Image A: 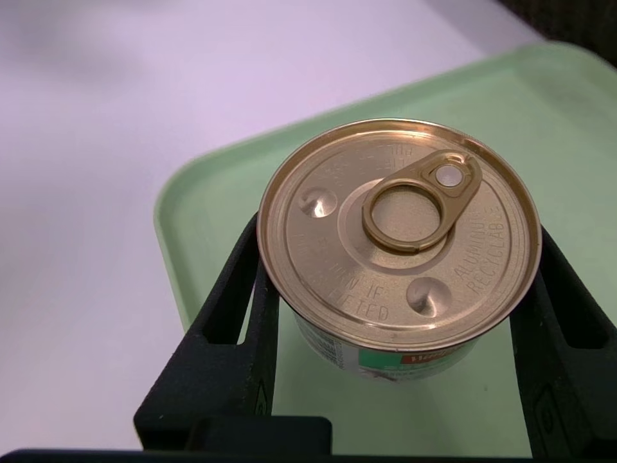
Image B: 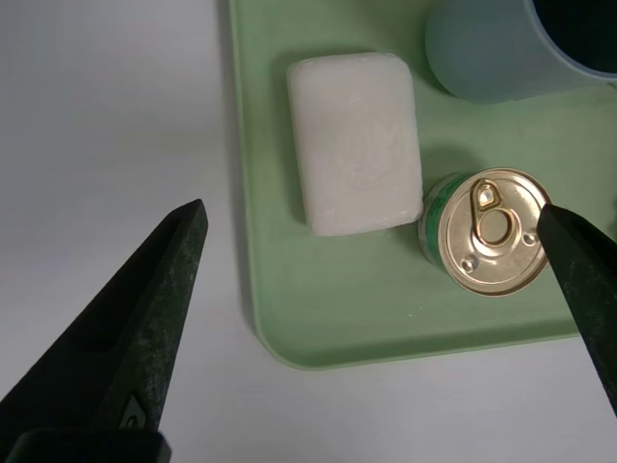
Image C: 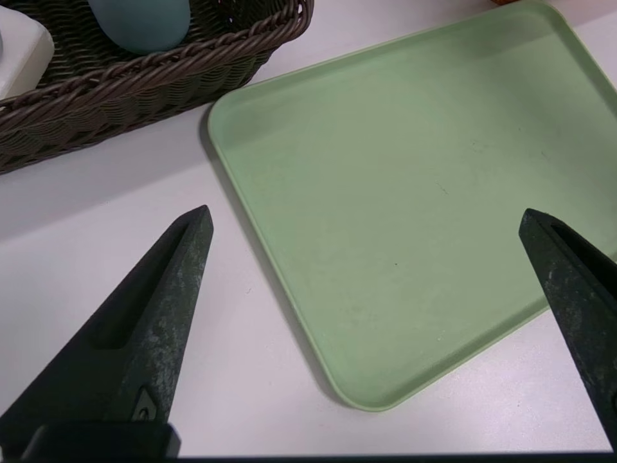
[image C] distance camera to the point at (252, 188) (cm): 32.6
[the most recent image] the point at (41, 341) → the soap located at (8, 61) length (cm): 18.7
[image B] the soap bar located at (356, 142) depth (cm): 21.4
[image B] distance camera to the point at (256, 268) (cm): 24.3
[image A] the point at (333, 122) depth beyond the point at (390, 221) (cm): 13.7
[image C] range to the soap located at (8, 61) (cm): 28.8
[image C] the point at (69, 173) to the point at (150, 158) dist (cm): 5.8
